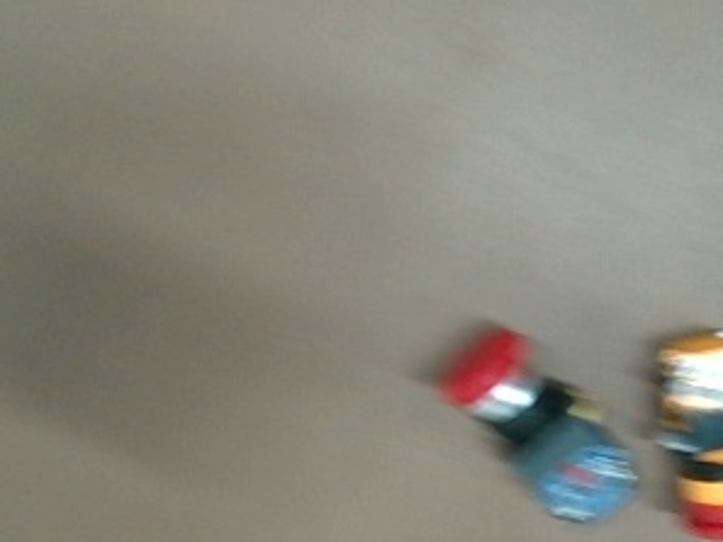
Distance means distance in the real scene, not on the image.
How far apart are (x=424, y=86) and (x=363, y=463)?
0.488ft

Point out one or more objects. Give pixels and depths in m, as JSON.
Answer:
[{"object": "red pushbutton", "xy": [488, 375], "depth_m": 0.340}]

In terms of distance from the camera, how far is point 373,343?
36.9 centimetres

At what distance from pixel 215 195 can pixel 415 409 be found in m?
0.113

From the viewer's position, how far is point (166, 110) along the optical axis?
356 mm

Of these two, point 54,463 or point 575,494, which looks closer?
point 575,494

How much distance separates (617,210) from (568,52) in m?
0.061

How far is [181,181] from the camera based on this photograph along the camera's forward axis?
0.360 meters

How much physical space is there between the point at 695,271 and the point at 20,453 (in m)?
0.276

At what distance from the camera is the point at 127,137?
0.358m

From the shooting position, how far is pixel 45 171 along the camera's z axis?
1.180 ft

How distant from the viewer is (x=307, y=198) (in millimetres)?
360

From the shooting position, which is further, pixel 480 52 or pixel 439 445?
pixel 439 445

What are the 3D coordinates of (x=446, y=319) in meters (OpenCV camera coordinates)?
(0.033, 0.019, 0.367)

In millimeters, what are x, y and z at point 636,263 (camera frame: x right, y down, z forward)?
(107, -3, 363)

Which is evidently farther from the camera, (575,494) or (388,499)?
(388,499)

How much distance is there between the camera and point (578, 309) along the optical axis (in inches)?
14.42

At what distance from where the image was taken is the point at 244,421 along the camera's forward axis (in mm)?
374
